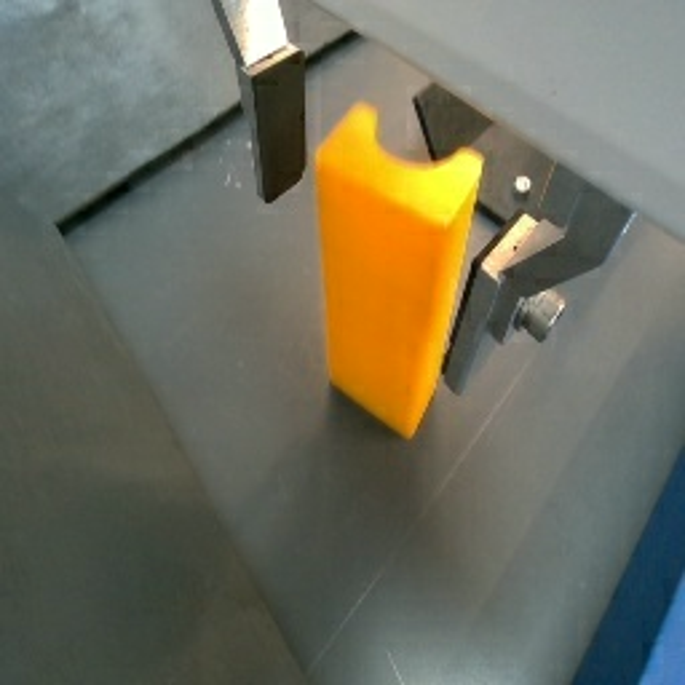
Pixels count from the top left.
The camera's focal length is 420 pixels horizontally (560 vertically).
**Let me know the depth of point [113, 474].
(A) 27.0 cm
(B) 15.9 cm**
B

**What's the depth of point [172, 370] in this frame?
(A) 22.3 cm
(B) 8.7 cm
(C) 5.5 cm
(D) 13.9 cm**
A

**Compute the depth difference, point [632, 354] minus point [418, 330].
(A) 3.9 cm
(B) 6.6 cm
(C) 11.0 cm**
B

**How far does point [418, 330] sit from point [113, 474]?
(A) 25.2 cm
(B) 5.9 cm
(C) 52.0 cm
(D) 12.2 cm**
D

